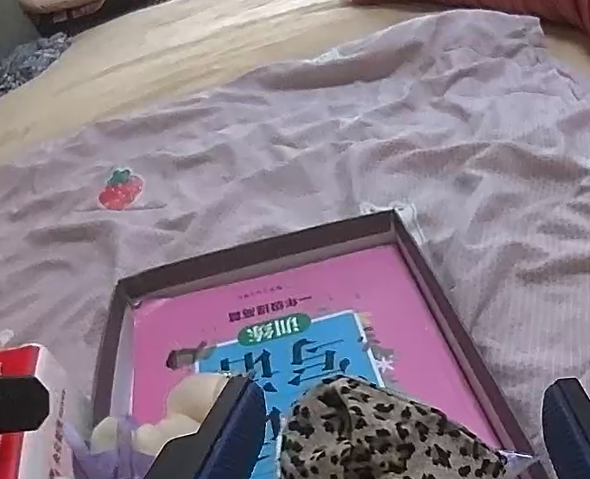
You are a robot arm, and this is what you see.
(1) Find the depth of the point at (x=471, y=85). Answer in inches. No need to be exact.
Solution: Somewhere near 24 inches.
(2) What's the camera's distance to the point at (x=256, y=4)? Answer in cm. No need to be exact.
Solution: 134 centimetres, roughly.
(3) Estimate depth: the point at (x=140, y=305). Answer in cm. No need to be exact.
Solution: Roughly 40 centimetres.
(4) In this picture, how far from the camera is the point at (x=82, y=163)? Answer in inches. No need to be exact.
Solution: Maybe 27 inches.
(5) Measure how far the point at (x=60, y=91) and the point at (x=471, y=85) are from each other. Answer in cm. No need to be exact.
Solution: Close to 92 centimetres.
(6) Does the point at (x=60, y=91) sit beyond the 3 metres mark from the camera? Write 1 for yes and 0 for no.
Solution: 0
